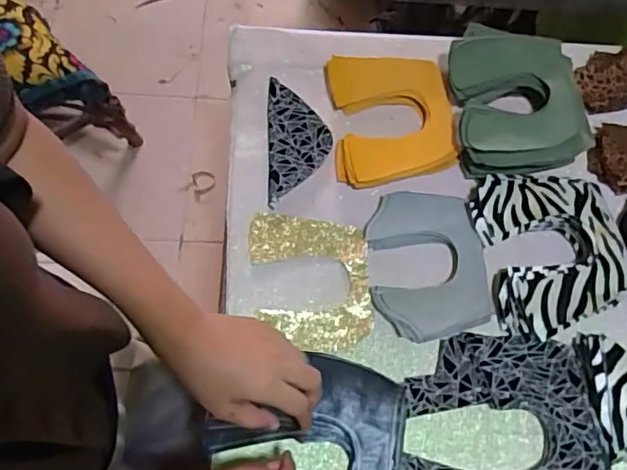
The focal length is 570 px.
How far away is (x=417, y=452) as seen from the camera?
538mm

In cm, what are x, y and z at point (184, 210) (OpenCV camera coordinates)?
(-31.0, -5.9, 138.6)

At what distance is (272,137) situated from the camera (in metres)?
0.638

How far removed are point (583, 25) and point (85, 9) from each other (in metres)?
1.271

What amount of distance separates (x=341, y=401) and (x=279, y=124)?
1.014ft

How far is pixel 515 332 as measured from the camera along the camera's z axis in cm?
55.1

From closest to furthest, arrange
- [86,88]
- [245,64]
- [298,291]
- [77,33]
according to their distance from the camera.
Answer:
[298,291]
[245,64]
[86,88]
[77,33]

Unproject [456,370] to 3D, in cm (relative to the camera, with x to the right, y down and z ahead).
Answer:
(14.1, 13.4, 55.1)

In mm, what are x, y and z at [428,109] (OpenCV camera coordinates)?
(135, -147, 657)

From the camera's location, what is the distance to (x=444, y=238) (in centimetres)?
59.4

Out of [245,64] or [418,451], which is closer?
[418,451]

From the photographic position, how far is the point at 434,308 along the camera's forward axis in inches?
22.30

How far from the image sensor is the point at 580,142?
59.8 centimetres

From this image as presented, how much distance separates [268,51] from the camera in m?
0.676

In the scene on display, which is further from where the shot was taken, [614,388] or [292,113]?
[292,113]

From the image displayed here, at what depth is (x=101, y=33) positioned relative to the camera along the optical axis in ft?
5.027

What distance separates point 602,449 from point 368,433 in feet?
0.714

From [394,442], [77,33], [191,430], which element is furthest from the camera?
[77,33]

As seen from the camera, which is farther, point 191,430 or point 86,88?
point 86,88

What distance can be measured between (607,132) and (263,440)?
0.509m

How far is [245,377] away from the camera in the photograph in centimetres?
42.8

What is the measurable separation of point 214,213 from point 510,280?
0.927m

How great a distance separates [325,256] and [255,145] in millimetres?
153
